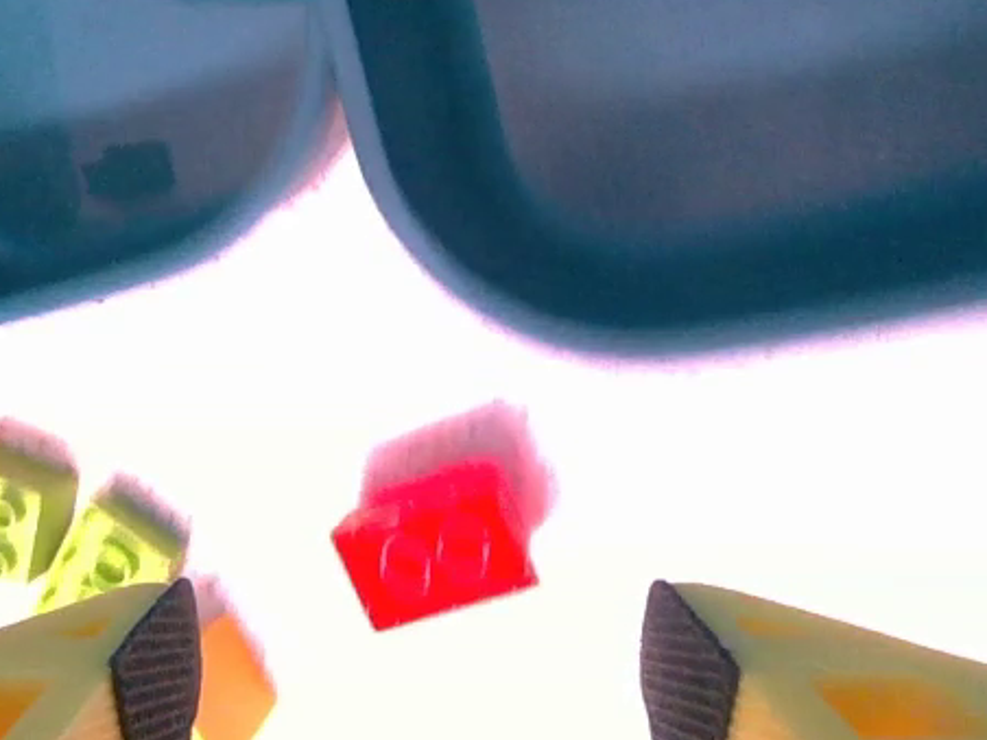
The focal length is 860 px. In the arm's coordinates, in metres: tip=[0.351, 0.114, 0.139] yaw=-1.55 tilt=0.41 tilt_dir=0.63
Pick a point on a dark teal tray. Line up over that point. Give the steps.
Dark teal tray: at (717, 60)
Going straight down, the gripper lands at: (540, 379)
Gap right in the picture ≈ 0.041 m
Gap up in the picture ≈ 0.077 m
Picture right, in the arm's axes = (cos(yaw), sin(yaw)) = (cos(-1.55), sin(-1.55)) = (0.021, -1.000)
Picture up, in the arm's axes = (-sin(yaw), cos(yaw)) = (1.000, 0.021)
Move = gap right × picture right + gap up × picture up = 0.041 × (0.021, -1.000) + 0.077 × (1.000, 0.021) = (0.078, -0.039) m
New position = tip + move = (0.351, 0.114) + (0.078, -0.039) = (0.429, 0.075) m
Distance to move = √(0.078² + (-0.039)²) = 0.087 m
Lined up to begin with (within 0.02 m)? 0.087 ≥ 0.02, so no
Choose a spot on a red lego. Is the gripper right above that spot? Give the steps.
Red lego: at (435, 544)
Going straight down, the gripper lands at: (540, 379)
Gap right in the picture ≈ -0.023 m
Gap up in the picture ≈ -0.037 m
Picture right, in the arm's axes = (cos(yaw), sin(yaw)) = (cos(-1.55), sin(-1.55)) = (0.021, -1.000)
Picture up, in the arm's axes = (-sin(yaw), cos(yaw)) = (1.000, 0.021)
Move = gap right × picture right + gap up × picture up = -0.023 × (0.021, -1.000) + (-0.037) × (1.000, 0.021) = (-0.037, 0.022) m
New position = tip + move = (0.351, 0.114) + (-0.037, 0.022) = (0.314, 0.136) m
Distance to move = √((-0.037)² + 0.022²) = 0.043 m
Lined up (within 0.02 m)? 0.043 ≥ 0.02, so no
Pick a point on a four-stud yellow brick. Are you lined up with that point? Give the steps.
Four-stud yellow brick: at (7, 500)
Going straight down, the gripper lands at: (540, 379)
Gap right in the picture ≈ -0.148 m
Gap up in the picture ≈ -0.038 m
Picture right, in the arm's axes = (cos(yaw), sin(yaw)) = (cos(-1.55), sin(-1.55)) = (0.021, -1.000)
Picture up, in the arm's axes = (-sin(yaw), cos(yaw)) = (1.000, 0.021)
Move = gap right × picture right + gap up × picture up = -0.148 × (0.021, -1.000) + (-0.038) × (1.000, 0.021) = (-0.041, 0.147) m
New position = tip + move = (0.351, 0.114) + (-0.041, 0.147) = (0.310, 0.261) m
Distance to move = √((-0.041)² + 0.147²) = 0.153 m
Lined up (within 0.02 m)? 0.153 ≥ 0.02, so no
